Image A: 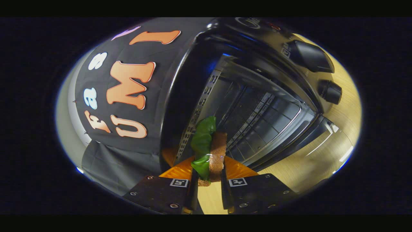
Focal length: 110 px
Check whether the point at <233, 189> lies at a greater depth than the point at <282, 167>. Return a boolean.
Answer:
False
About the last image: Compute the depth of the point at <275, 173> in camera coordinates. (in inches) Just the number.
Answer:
5.9
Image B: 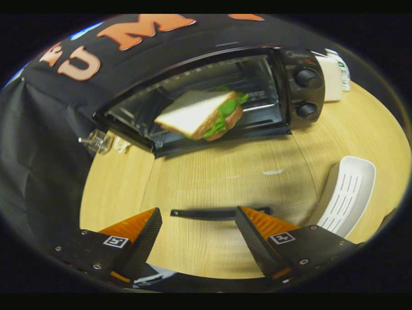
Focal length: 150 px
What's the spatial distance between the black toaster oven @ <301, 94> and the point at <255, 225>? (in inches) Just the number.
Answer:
7.8
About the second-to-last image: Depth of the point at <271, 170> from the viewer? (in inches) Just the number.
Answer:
6.5
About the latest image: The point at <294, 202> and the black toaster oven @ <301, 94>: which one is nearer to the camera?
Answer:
black toaster oven @ <301, 94>
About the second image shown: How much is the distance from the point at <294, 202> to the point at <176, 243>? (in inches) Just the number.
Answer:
8.8
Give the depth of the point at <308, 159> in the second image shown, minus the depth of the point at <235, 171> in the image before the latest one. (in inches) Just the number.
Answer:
4.8
